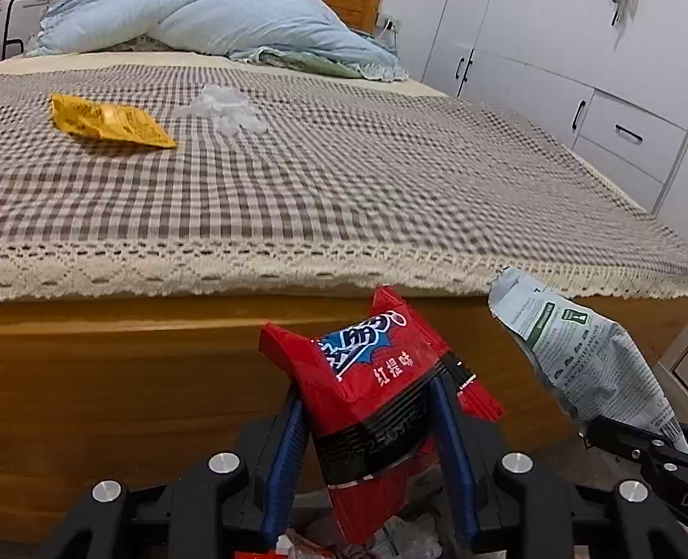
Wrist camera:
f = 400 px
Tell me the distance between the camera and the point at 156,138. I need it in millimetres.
Maybe 313 mm.
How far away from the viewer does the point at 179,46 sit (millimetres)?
Roughly 1164 mm from the viewpoint.
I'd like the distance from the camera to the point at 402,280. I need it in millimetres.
The point at 402,280 sits about 247 mm away.
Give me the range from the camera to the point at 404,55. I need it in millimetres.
2113 mm or so.
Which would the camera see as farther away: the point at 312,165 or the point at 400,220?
That would be the point at 312,165.
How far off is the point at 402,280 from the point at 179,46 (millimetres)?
Straight line: 1383 mm.
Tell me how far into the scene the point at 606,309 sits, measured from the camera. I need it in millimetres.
It's 359 mm away.
